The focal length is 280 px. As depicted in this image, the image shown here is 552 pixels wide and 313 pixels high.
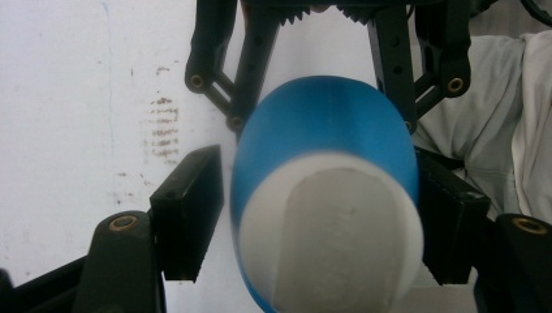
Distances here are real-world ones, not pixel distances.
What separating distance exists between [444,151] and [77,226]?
1.692 feet

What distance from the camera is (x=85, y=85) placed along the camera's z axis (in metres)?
0.310

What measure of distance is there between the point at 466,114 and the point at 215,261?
0.383 meters

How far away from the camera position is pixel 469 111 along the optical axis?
1.262ft

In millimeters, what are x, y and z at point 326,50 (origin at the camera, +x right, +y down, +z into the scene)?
(52, -107, 284)

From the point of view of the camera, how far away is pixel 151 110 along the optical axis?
12.00 inches

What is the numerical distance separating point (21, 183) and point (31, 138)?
0.177ft

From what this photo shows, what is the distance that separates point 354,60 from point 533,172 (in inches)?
10.61

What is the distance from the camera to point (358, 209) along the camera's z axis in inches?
2.55

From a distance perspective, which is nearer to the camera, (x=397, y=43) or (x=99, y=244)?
(x=99, y=244)

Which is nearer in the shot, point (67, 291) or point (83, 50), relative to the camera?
point (67, 291)

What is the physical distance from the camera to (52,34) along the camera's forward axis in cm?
31.0

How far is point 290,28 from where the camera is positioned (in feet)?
0.936

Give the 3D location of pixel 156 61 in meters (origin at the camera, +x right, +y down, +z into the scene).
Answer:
(-0.127, -0.101, 0.301)

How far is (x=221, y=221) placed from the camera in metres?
0.306

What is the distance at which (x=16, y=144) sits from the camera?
1.060ft

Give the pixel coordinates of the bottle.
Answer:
(326,196)

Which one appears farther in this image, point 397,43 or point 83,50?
point 83,50
